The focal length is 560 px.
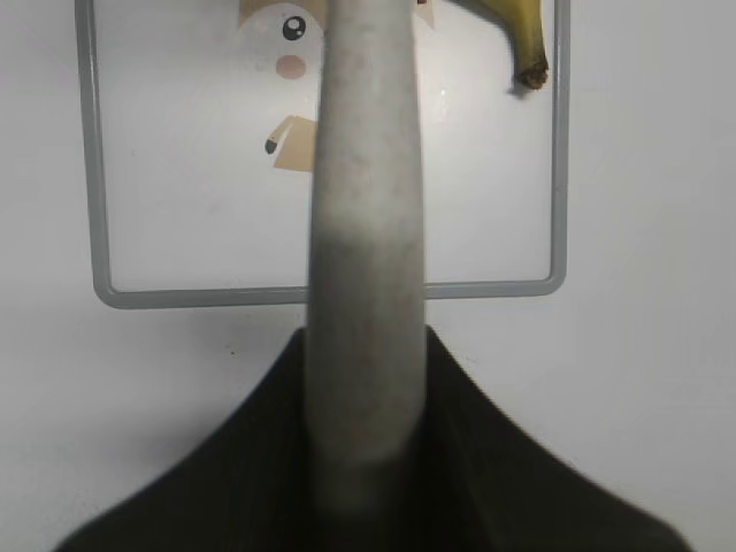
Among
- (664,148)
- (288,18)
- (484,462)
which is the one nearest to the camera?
(484,462)

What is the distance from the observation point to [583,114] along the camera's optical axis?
278 mm

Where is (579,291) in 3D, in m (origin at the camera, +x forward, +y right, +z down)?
(0.287, 0.106, 0.019)

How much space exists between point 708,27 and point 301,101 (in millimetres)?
202

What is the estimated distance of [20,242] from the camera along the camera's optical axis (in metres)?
0.263

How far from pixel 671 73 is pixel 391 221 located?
254mm

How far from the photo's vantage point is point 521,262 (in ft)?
0.913

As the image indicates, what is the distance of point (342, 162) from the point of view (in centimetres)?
8.8

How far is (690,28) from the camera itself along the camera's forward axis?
0.278 meters

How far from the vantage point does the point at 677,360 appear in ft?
0.966

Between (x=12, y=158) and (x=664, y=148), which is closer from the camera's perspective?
(x=12, y=158)

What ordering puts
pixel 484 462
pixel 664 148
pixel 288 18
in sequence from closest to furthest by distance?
pixel 484 462
pixel 288 18
pixel 664 148

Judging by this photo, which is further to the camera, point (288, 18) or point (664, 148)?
point (664, 148)

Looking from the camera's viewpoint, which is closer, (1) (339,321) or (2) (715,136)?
(1) (339,321)

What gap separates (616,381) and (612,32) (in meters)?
0.174

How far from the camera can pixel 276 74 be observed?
26.0 centimetres

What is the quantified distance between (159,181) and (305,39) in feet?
0.306

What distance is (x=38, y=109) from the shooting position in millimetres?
257

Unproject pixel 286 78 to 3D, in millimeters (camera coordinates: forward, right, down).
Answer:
(261, -38, -81)

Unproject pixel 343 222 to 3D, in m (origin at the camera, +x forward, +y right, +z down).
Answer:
(0.087, -0.004, -0.005)

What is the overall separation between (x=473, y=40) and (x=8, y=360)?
0.265 meters

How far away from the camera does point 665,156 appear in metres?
0.283

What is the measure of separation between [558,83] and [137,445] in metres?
0.269
